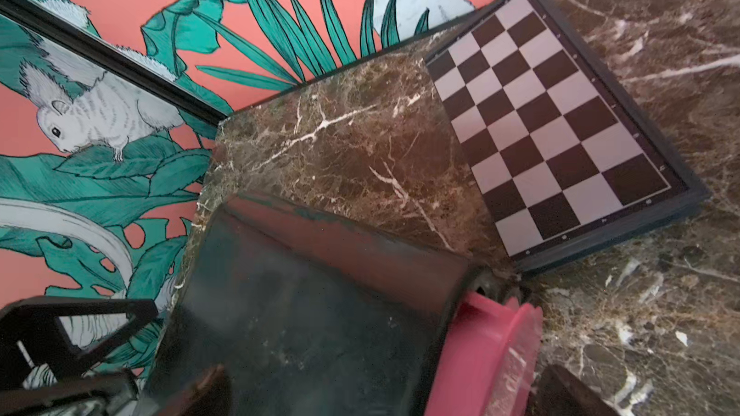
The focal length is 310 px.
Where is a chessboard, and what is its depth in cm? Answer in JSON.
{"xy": [580, 174], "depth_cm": 23.4}
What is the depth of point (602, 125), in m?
0.235
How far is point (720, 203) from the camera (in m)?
0.214
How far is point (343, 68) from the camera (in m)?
0.525
